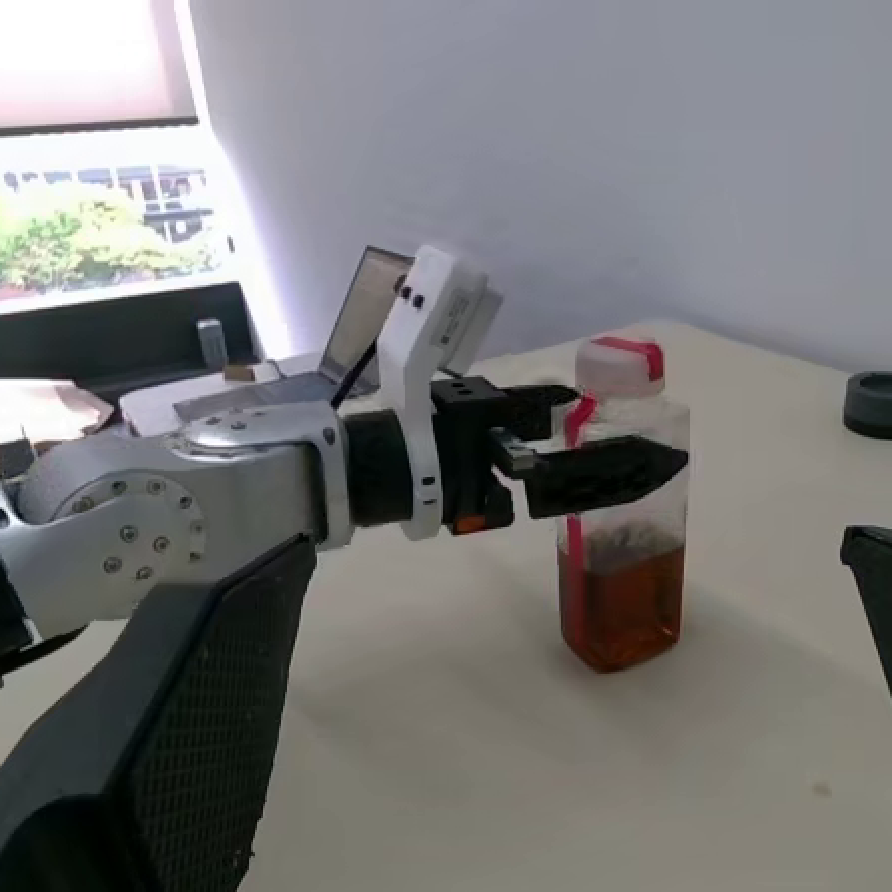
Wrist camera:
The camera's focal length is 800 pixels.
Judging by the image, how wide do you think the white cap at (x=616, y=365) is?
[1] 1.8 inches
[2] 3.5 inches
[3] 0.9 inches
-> 3
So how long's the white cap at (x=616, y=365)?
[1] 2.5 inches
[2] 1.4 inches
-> 2
